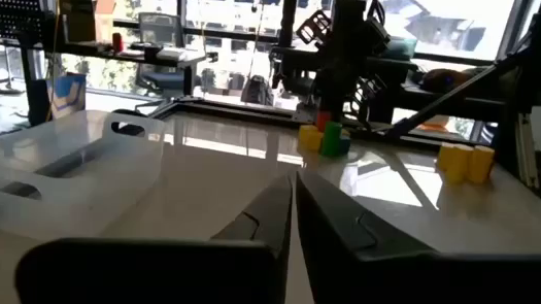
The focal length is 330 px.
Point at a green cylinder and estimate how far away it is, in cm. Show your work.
Location: (332, 127)
Endpoints: (329, 155), (333, 121)
Size in pixels = √((333 - 329)² + (155 - 121)²) = 34 px
Actual size ≈ 6.5 cm
Depth = focal length × actual size / size in pixels = 330 × 6.5 / 34 = 63.1 cm
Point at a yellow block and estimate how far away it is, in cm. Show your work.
Location: (481, 161)
Endpoints: (476, 183), (485, 147)
Size in pixels = √((485 - 476)² + (183 - 147)²) = 37 px
Actual size ≈ 6.6 cm
Depth = focal length × actual size / size in pixels = 330 × 6.6 / 37 = 58.9 cm
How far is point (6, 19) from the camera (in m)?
2.187
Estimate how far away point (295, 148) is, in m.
0.650
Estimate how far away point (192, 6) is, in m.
3.481
